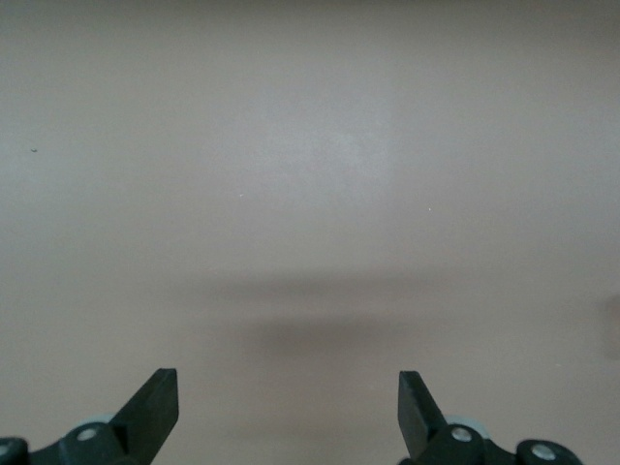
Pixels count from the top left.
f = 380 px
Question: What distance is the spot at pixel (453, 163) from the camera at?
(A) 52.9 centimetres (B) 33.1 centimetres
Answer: (A) 52.9 centimetres

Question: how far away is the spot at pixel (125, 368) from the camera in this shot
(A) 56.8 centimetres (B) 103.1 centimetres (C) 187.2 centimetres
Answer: (A) 56.8 centimetres

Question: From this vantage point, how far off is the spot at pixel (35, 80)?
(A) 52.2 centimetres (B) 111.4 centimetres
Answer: (A) 52.2 centimetres

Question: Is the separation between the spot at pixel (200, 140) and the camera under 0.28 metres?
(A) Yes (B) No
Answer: (B) No

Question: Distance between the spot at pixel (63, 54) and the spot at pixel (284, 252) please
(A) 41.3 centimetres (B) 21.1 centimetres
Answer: (A) 41.3 centimetres

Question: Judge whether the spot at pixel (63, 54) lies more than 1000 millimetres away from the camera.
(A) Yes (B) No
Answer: (B) No

